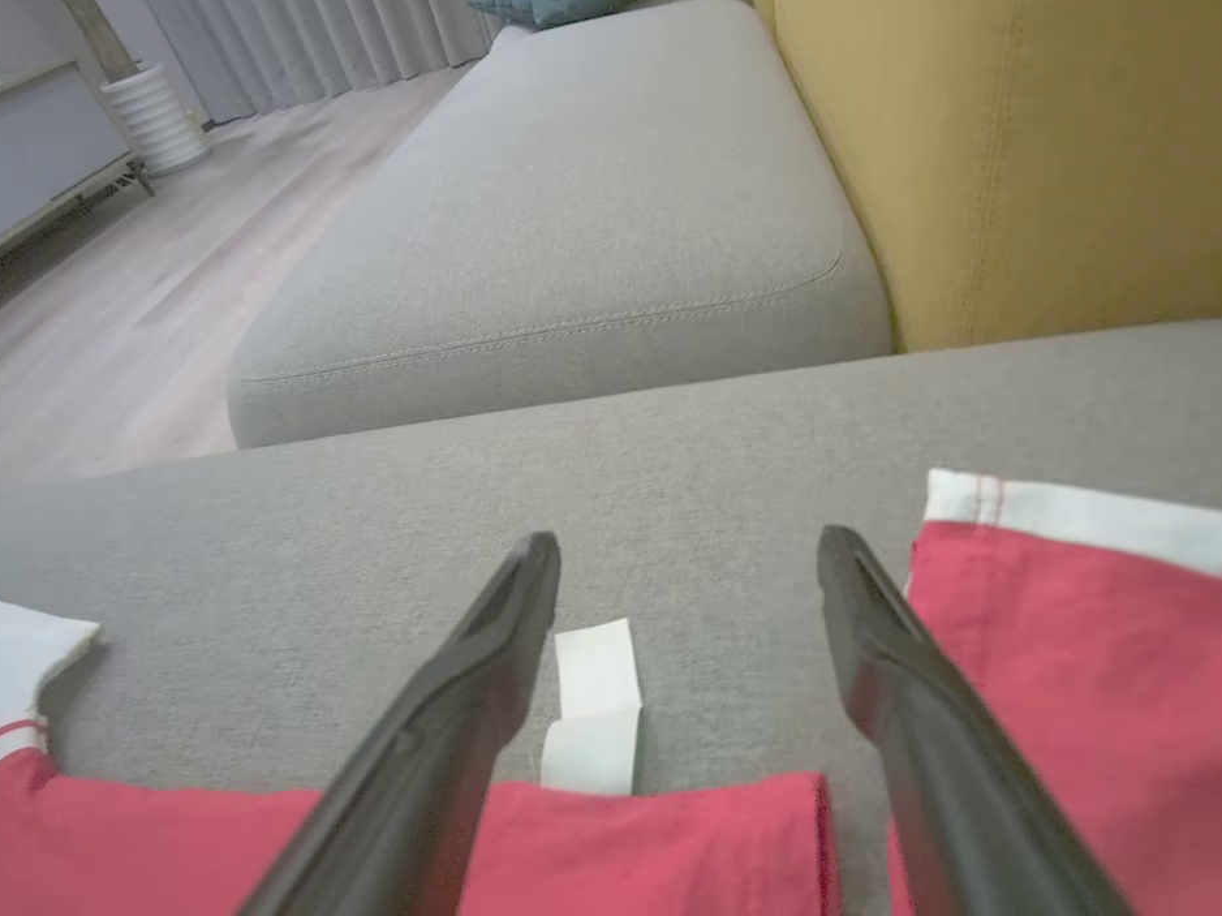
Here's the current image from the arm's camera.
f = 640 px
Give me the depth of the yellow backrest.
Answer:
313mm
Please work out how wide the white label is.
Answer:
26mm
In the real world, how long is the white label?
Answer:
54mm
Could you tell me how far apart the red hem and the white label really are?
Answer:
41mm
